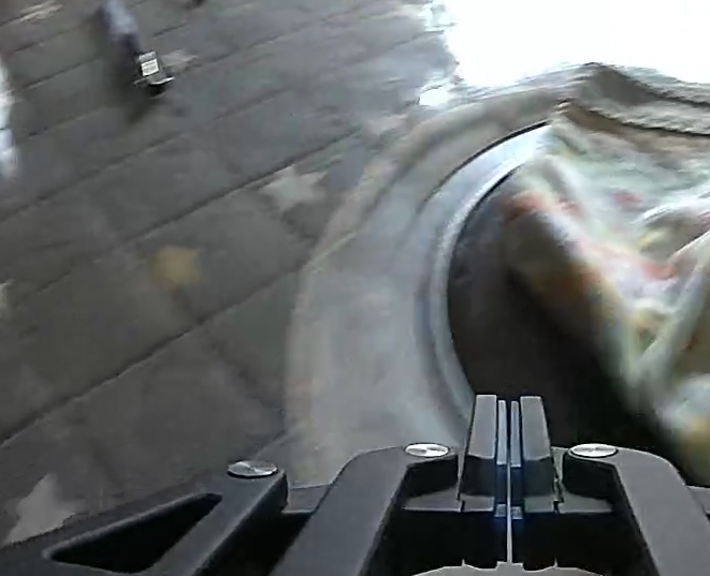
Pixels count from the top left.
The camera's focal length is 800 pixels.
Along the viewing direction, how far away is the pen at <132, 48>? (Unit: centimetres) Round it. 40cm or so.
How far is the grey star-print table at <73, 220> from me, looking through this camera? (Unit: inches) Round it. It's 12in away.
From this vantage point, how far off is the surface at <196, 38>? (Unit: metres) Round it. 0.42m from the camera.
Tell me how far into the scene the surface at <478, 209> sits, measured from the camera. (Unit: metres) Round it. Around 0.30m.
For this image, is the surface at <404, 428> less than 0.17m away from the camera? no
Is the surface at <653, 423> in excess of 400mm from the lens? no
